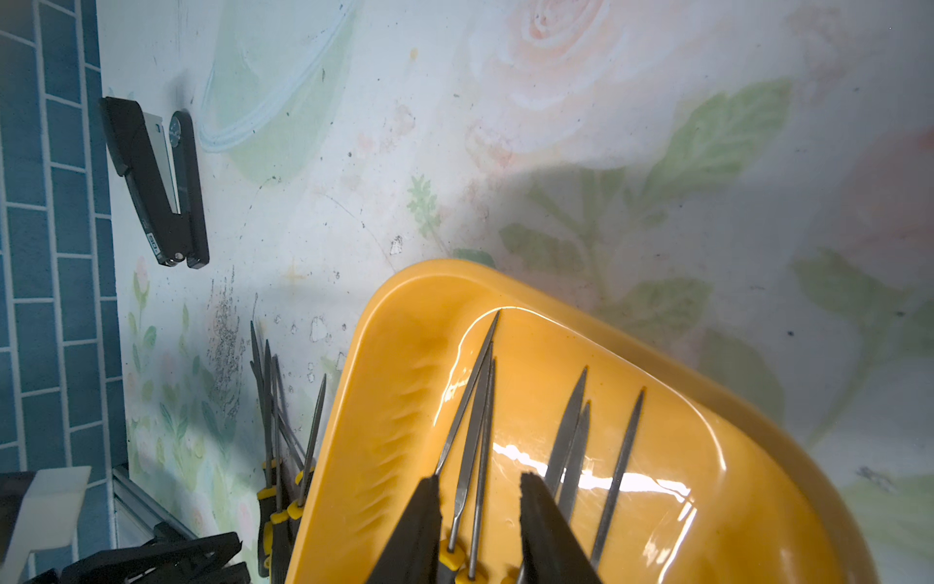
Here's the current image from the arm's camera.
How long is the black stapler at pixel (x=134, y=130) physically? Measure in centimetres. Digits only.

14.2

